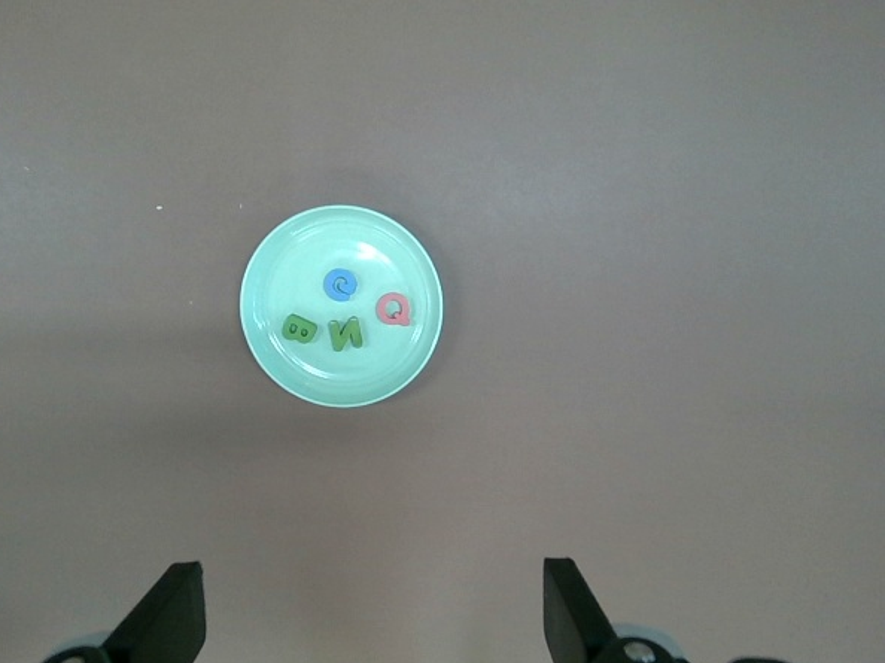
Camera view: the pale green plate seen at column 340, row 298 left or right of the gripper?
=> left
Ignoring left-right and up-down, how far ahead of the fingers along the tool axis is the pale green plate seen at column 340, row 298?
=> 43.1 cm
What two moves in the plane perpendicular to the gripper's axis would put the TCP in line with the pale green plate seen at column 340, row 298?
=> left: 5.7 cm / up: 7.2 cm
